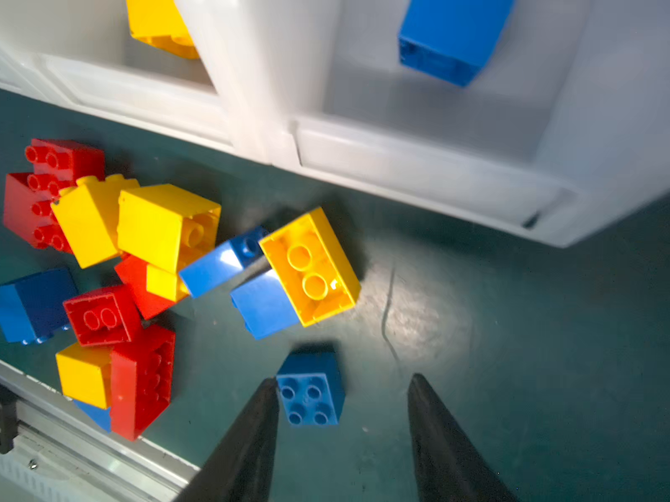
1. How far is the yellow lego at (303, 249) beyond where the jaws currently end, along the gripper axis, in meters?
0.064 m more.
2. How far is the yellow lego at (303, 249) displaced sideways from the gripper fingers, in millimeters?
Probably 15 mm left.
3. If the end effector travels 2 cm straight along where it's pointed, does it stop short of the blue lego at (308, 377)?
yep
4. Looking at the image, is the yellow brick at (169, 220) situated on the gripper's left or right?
Going by the photo, left.
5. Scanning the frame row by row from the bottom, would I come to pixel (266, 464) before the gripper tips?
Yep.
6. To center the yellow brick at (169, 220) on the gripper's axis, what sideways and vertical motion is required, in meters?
Shift 0.083 m left and 0.029 m up.
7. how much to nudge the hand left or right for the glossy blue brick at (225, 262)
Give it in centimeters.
Just about 5.4 cm left.
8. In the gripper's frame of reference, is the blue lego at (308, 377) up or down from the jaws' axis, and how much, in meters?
It's 0.052 m down.
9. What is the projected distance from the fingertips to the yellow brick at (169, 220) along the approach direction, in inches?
That'd be 2.8 in.
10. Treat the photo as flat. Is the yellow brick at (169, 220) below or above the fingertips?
The yellow brick at (169, 220) appears above the fingertips in the photo.
